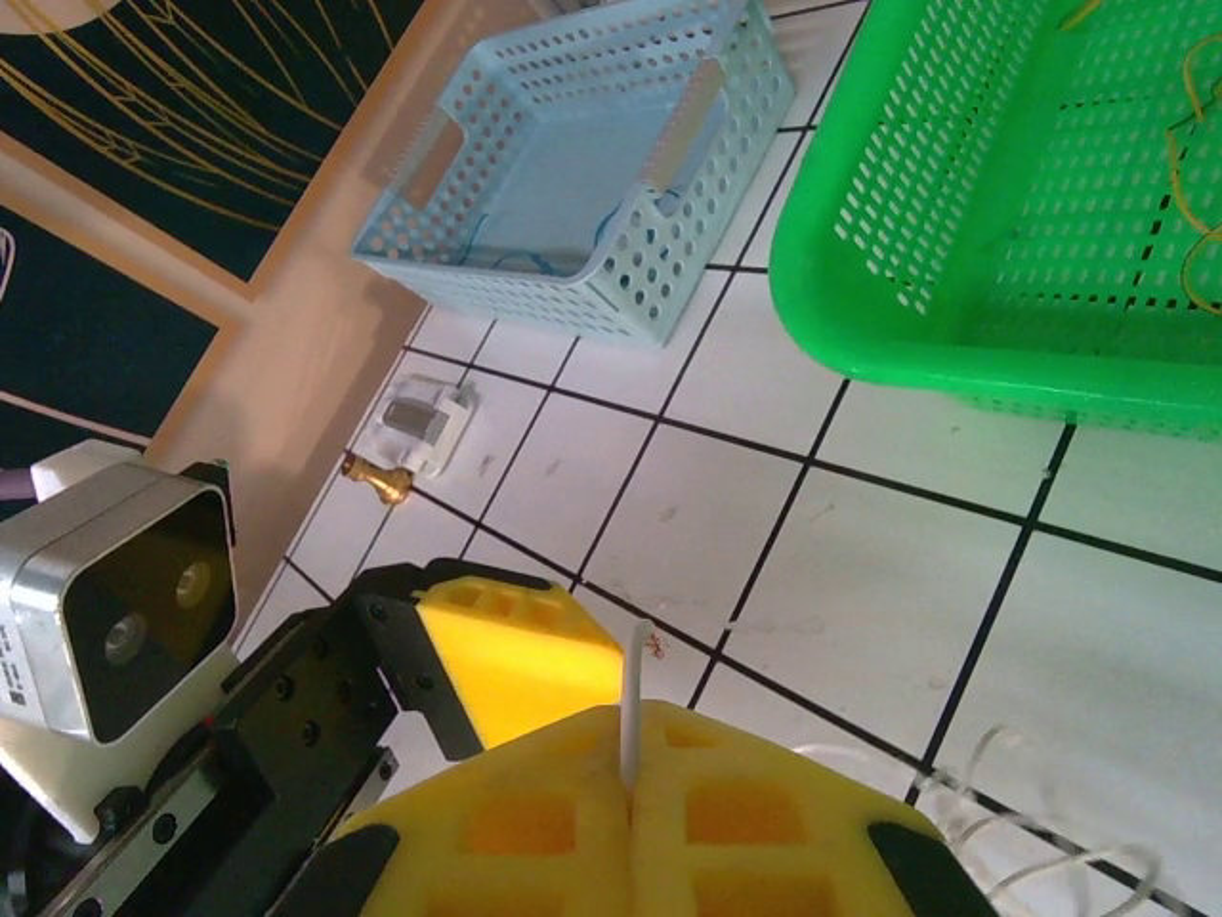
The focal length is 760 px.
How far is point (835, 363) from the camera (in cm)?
25.4
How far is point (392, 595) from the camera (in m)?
0.211
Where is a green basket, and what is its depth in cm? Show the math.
Position in the image: (986, 239)
Endpoints: (781, 218), (1184, 218)
Size in pixels = 1184 - 781 = 403 px
True size ≈ 16.1 cm
Depth = focal length * true size / size in pixels = 760 * 16.1 / 403 = 30.4 cm
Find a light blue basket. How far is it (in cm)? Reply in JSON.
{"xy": [621, 123], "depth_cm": 56.6}
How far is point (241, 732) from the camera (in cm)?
17.3
